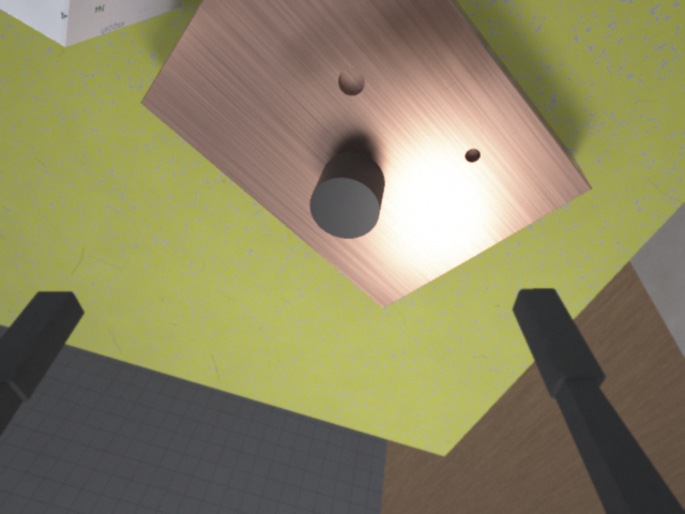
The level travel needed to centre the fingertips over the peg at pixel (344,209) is 2.1 centimeters.
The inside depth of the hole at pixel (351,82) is 0.5 centimeters.
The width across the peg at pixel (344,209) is 2.8 centimeters.
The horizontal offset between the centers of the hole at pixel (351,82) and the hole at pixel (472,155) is 5.6 centimeters.
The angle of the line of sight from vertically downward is 40 deg.
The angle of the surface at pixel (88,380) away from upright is 0 deg.
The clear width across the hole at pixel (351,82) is 1.0 centimeters.
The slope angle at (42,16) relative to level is 0 deg.
